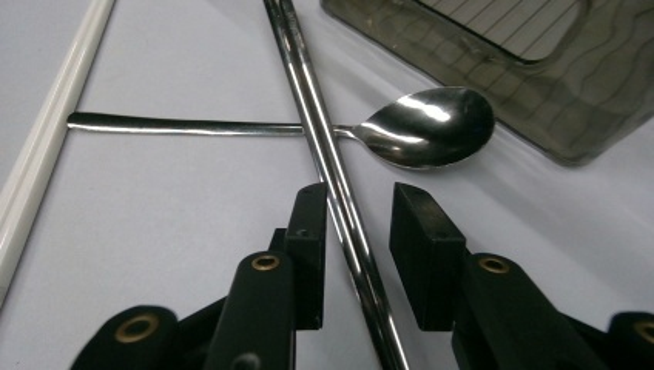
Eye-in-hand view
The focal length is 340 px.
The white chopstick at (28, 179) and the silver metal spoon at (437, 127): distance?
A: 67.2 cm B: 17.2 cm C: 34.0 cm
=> B: 17.2 cm
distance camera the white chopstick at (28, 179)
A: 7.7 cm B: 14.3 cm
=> B: 14.3 cm
